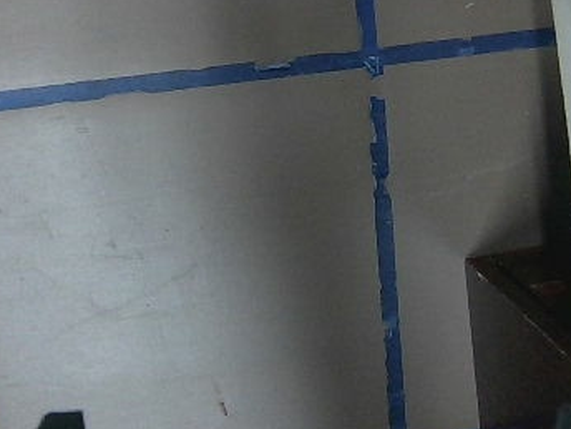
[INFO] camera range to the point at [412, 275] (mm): 451
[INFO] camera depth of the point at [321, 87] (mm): 413
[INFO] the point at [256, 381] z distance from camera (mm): 457
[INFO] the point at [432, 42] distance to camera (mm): 414
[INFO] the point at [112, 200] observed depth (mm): 415
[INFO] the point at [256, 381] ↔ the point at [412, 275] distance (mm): 110
